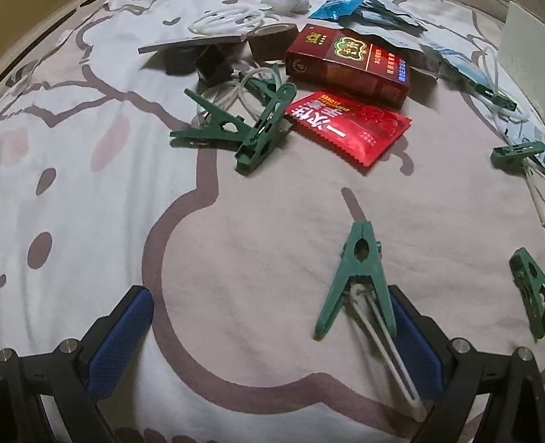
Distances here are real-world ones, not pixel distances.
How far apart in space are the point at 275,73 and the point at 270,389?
19.0cm

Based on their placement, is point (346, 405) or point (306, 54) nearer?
point (346, 405)

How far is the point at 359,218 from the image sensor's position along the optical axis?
0.122 meters

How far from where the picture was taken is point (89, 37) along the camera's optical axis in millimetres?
244

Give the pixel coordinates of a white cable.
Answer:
[225,18]

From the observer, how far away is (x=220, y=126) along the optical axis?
14.2 cm

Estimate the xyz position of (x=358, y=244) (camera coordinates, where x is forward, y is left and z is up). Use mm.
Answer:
(113, -38, -10)

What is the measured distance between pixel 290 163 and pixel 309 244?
0.156 feet

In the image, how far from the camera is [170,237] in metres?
0.117

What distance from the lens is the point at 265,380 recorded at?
8.9 cm

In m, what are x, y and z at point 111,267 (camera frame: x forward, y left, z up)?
(0.107, 0.074, -0.022)

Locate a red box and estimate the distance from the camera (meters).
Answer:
[347,62], 0.152 meters

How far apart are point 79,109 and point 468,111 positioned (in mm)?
333

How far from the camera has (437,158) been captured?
141 millimetres

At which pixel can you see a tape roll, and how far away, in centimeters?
(269, 41), 17.4 centimeters

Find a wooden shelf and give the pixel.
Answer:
[25,2]

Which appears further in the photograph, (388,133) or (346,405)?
(388,133)

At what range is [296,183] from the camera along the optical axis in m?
0.133

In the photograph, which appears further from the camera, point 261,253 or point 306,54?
point 306,54

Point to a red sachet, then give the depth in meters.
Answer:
(347, 126), 0.144 meters

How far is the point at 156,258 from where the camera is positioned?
11.2 centimetres

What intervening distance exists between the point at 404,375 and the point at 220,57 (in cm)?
21.8

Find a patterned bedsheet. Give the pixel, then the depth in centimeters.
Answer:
(60, 185), 12.9 centimeters
